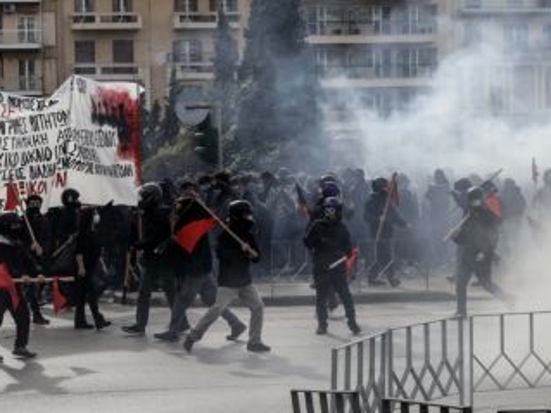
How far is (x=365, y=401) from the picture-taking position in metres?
10.0

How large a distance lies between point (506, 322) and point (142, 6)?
213ft

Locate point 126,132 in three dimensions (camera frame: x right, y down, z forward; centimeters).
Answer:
(-200, -100, 2274)

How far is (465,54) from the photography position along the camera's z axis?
245 ft

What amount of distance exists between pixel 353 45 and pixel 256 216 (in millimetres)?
52270

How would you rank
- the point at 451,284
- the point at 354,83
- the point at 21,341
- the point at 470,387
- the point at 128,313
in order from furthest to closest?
the point at 354,83 > the point at 451,284 > the point at 128,313 > the point at 21,341 > the point at 470,387

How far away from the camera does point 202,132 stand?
23291 millimetres

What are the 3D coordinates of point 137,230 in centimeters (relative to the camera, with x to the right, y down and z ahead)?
(-187, 33, 2290)

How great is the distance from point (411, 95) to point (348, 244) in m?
59.1

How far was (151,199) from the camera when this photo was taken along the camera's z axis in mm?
18226

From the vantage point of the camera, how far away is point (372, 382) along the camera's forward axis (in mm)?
10557

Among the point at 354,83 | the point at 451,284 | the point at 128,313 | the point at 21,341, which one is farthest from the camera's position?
the point at 354,83

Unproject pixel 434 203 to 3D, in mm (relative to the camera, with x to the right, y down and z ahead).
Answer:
(2561, -55, 27464)

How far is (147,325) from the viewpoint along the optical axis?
19125 millimetres

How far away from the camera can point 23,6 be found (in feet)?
249

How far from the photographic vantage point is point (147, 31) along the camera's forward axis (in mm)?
76426

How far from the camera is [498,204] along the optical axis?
2336 centimetres

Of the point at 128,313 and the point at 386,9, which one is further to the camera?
the point at 386,9

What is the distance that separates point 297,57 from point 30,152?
38.1 m

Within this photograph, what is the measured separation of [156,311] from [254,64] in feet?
118

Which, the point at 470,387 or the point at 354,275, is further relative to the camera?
the point at 354,275

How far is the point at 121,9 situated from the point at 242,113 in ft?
91.3

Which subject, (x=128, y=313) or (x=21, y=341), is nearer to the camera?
(x=21, y=341)
